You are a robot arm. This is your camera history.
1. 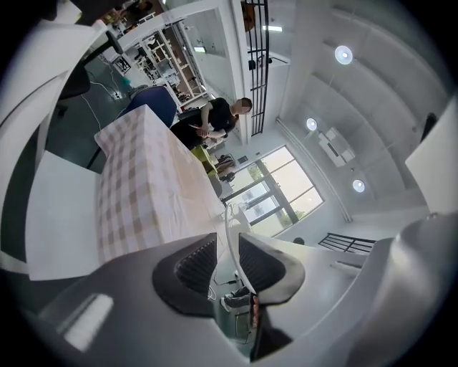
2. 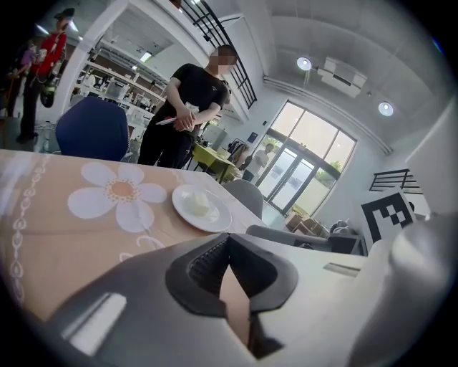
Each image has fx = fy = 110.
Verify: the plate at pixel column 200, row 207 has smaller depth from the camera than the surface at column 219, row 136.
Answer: yes
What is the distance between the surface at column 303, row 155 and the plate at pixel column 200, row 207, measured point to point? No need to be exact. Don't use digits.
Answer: four hundred forty-nine centimetres
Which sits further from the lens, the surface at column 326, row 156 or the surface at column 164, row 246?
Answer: the surface at column 326, row 156
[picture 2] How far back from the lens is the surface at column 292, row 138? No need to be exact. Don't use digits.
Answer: three hundred sixty-six centimetres
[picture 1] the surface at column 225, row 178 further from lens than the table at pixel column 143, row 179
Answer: yes
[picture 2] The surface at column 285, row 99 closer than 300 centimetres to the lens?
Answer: no
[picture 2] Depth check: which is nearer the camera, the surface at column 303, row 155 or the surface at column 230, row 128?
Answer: the surface at column 303, row 155
